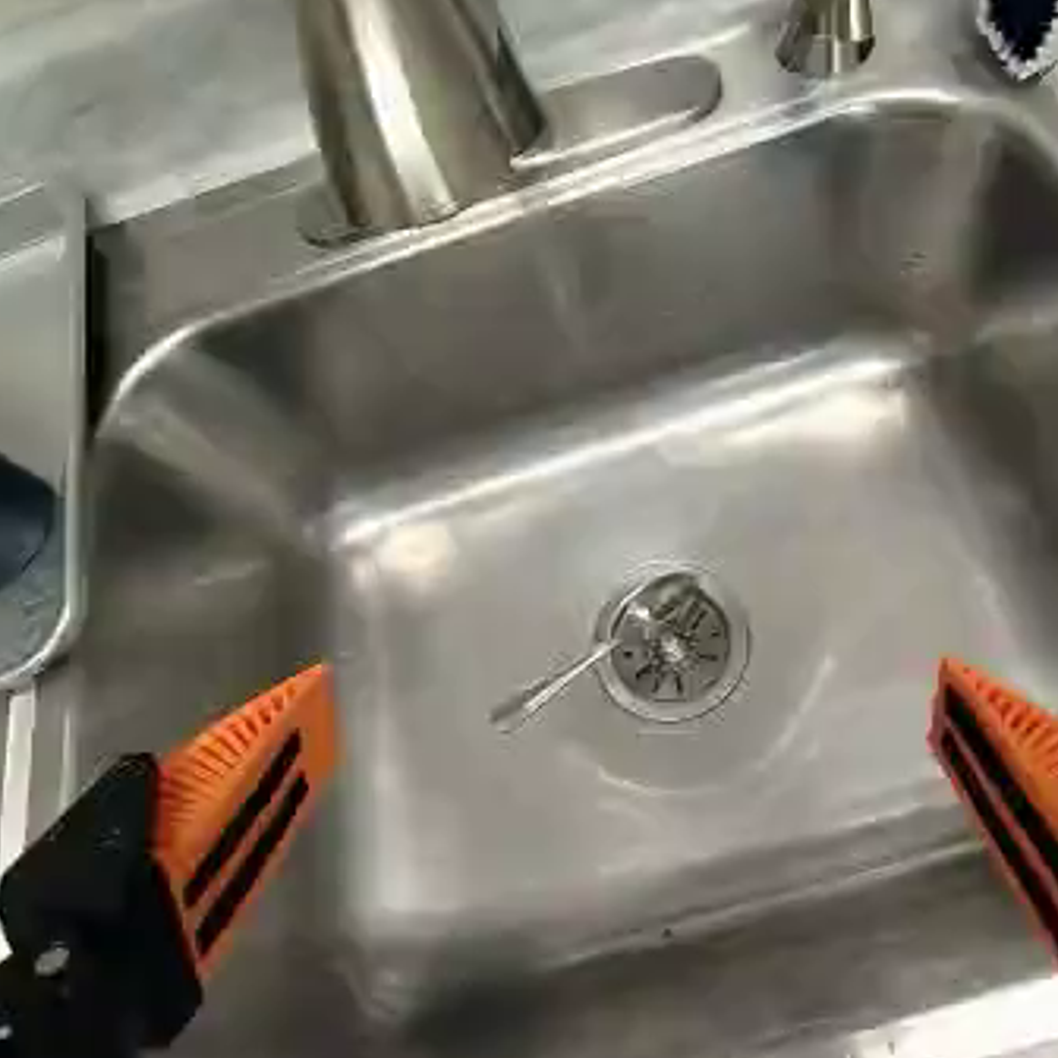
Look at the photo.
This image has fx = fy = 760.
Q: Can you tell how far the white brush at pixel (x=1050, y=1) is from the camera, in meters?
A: In camera coordinates, the white brush at pixel (x=1050, y=1) has a depth of 0.36 meters.
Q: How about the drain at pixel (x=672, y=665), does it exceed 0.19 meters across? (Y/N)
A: N
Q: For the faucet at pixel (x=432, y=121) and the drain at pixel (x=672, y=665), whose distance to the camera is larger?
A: When the faucet at pixel (x=432, y=121) and the drain at pixel (x=672, y=665) are compared by camera distance, the farther is the drain.
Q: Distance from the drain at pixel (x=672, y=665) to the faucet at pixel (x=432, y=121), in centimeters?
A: Measured in 3D, the distance from the faucet at pixel (x=432, y=121) to the drain at pixel (x=672, y=665) is 41 centimeters.
